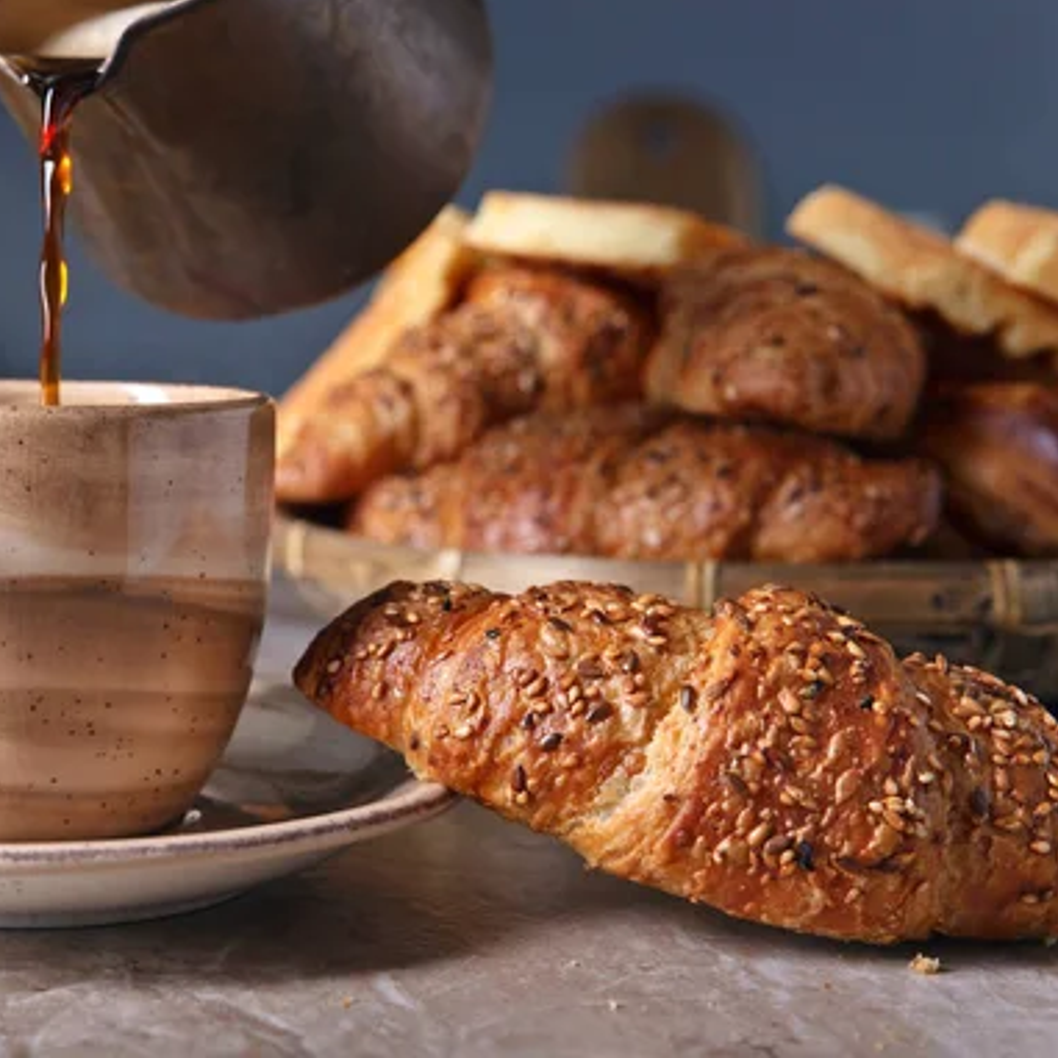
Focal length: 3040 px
The white saucer sits 49 cm from the camera.
Comparing the ceramic cup @ (x=15, y=598) with the poppy seed pastry @ (x=787, y=345), the object at greater depth is the poppy seed pastry.
